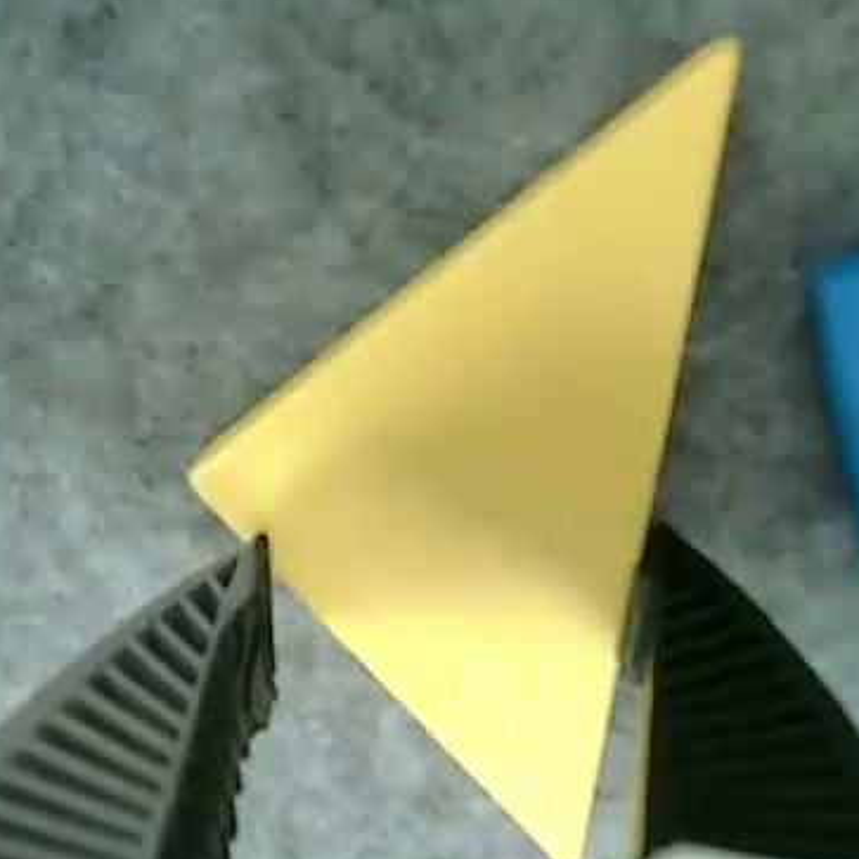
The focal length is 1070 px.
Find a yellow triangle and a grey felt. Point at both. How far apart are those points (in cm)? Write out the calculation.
Yellow triangle: at (448, 481), depth ≈ 10.9 cm
Grey felt: at (22, 162), depth ≈ 10.6 cm
Difference across the image ≈ 5.3 cm
Depth difference = 10.9 - 10.6 = 0.3 cm
Straight-line distance = √(difference across the image² + depth difference²) = √(5.3² + 0.3²) = 5.3 cm
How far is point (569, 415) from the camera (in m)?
0.105
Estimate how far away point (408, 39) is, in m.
0.100
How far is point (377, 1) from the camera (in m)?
0.098
